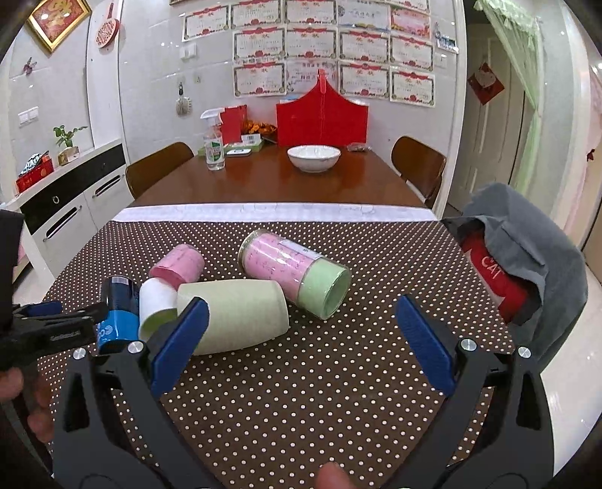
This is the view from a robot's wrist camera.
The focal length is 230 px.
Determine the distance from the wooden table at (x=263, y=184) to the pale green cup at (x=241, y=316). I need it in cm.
47.7 centimetres
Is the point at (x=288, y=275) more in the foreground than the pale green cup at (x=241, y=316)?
no
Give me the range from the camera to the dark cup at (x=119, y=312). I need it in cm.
18.9 centimetres
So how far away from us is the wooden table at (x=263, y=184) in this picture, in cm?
63.0 centimetres
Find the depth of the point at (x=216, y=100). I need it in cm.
107.2 centimetres
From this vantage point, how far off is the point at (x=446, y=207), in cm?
212.2 centimetres
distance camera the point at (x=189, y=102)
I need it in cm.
106.9 centimetres
